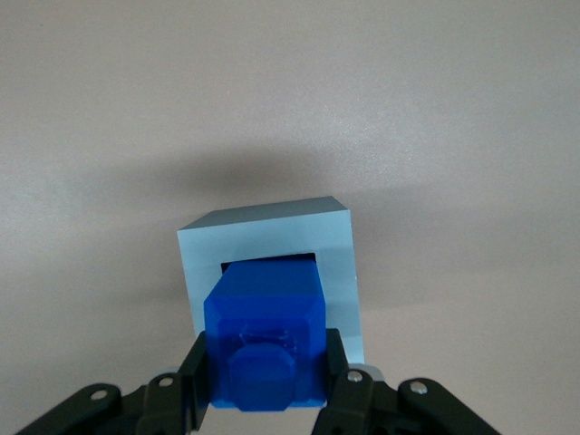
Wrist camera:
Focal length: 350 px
1. What depth would a depth sensor at the camera report for point [222, 343]?
Depth: 12.9 cm.
2. Work out how far point [506, 386] is from the camera's viewpoint.
Somewhere near 27.9 cm.
3. Q: distance between point [387, 288] and point [222, 343]?
The distance is about 16.9 cm.
